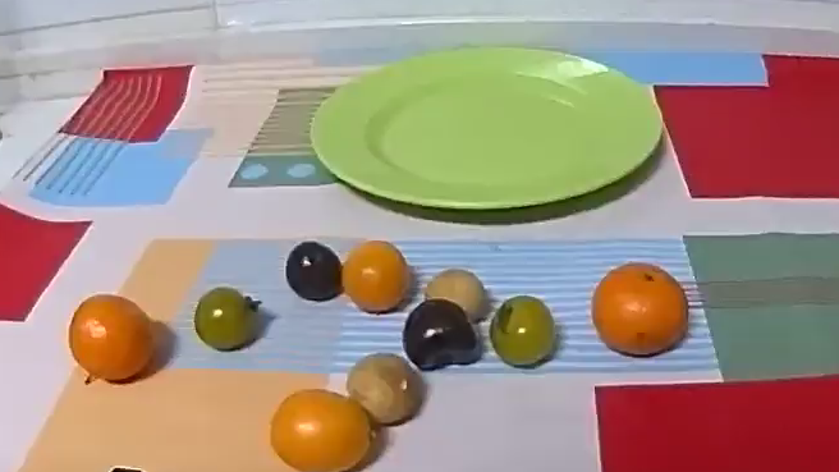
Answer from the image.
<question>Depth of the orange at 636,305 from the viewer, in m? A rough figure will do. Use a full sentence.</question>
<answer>Measured from the camera, the orange at 636,305 is 0.32 metres away.</answer>
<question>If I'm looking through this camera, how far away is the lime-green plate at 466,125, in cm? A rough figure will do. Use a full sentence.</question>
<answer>The camera sees the lime-green plate at 466,125 at a depth of 51 centimetres.</answer>
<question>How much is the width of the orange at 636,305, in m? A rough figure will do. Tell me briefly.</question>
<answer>In reality, the orange at 636,305 is 0.04 metres wide.</answer>
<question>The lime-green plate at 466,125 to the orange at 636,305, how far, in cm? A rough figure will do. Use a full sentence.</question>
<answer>The segment joining the lime-green plate at 466,125 and the orange at 636,305 has a length of 22 centimetres.</answer>
